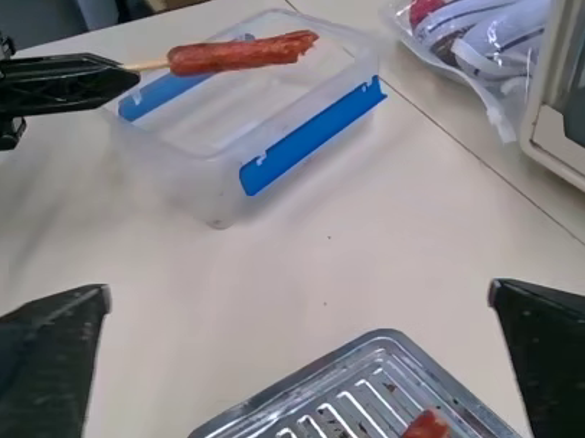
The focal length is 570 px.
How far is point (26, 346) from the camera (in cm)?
7.1
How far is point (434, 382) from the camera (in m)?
0.260
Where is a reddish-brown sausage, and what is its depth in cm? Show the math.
Position in the image: (206, 58)
Endpoints: (171, 62), (311, 45)
Size in pixels = √((311 − 171)² + (62 − 45)²) = 141 px
Actual size ≈ 8.6 cm
Distance from the camera = focal length × actual size ÷ size in pixels = 570 × 8.6 ÷ 141 = 34.8 cm
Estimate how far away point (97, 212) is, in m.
0.384
